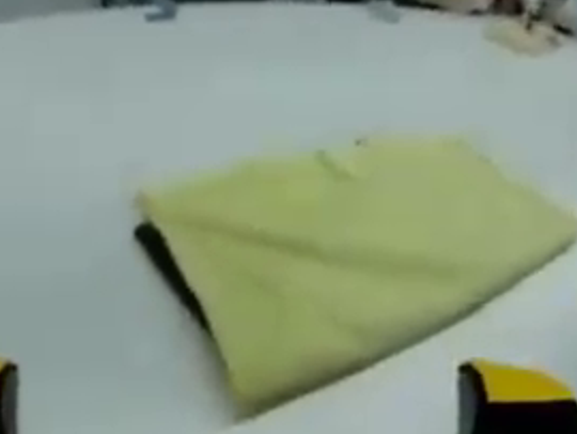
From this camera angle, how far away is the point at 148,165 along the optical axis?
40.1 cm

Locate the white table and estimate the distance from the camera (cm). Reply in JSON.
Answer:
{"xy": [37, 191], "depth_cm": 34.6}

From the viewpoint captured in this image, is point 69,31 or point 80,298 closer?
point 80,298

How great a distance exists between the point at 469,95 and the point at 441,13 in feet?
2.901

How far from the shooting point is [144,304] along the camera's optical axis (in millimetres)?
273

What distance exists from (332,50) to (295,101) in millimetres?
278

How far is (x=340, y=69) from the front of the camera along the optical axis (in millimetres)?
701

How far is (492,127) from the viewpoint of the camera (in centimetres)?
58.9

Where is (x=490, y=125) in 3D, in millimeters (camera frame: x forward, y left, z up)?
(594, -290, 123)

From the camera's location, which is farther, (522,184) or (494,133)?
(494,133)

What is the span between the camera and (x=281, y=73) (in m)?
0.649

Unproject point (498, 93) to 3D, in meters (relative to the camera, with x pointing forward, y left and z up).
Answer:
(0.725, -0.378, 0.208)

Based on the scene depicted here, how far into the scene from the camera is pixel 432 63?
0.815 metres

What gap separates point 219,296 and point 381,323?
10.3cm

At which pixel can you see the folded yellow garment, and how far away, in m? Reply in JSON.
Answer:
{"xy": [366, 244], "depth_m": 0.343}

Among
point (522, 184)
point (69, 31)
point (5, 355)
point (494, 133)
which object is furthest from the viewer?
point (69, 31)

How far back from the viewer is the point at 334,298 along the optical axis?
29.3cm

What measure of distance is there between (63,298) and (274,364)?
0.140 m

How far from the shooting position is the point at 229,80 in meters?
0.601
